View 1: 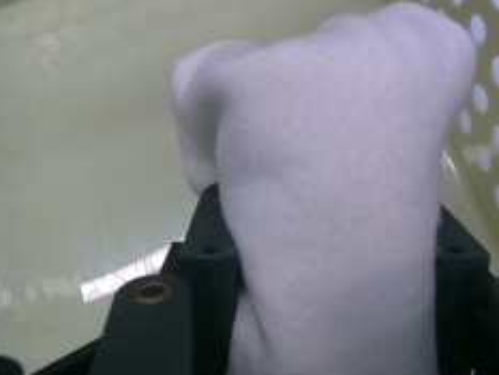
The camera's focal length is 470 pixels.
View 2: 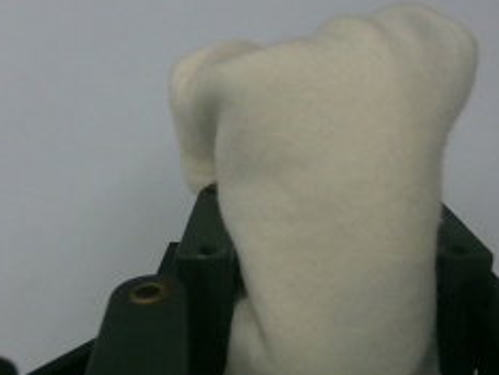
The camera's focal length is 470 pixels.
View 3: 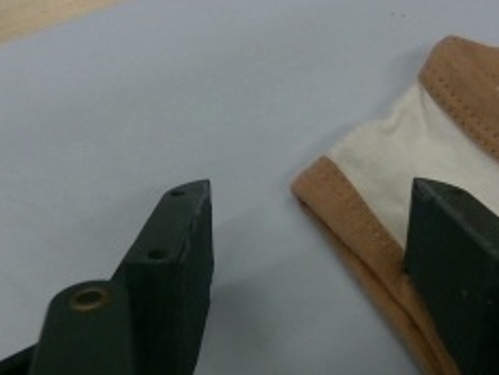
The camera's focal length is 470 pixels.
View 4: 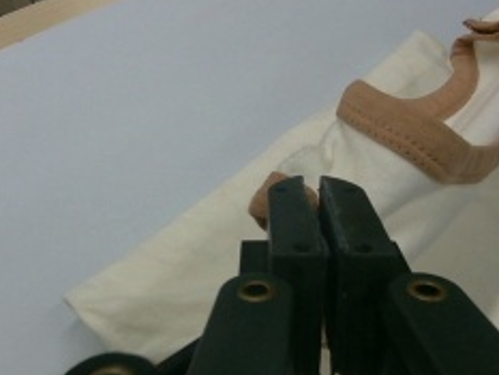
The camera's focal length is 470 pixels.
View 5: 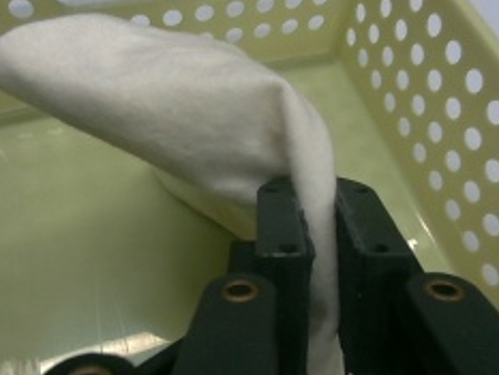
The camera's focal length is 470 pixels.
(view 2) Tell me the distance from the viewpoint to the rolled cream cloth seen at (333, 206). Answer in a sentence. Along the camera's viewing axis, the rolled cream cloth seen at (333, 206) is 74 millimetres out.
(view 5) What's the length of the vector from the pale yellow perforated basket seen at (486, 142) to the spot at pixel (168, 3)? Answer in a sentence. Measured in 3D, the distance from the pale yellow perforated basket seen at (486, 142) to the spot at pixel (168, 3) is 147 millimetres.
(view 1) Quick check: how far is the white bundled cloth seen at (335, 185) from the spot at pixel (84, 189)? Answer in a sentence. The actual distance between the white bundled cloth seen at (335, 185) and the spot at pixel (84, 189) is close to 149 millimetres.
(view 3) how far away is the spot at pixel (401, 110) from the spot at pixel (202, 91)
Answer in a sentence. As the crow flies, the spot at pixel (202, 91) to the spot at pixel (401, 110) is 57 millimetres.
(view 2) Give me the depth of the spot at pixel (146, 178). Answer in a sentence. Relative to the camera, the spot at pixel (146, 178) sits at a depth of 206 millimetres.
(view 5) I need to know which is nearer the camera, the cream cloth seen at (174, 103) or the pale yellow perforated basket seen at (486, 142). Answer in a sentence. The cream cloth seen at (174, 103) and the pale yellow perforated basket seen at (486, 142) differ in depth, and the closer of them is the cream cloth.
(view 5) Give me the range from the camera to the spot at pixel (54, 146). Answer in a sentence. The spot at pixel (54, 146) appears at a camera distance of 218 millimetres.
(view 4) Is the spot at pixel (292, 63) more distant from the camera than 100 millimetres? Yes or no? yes
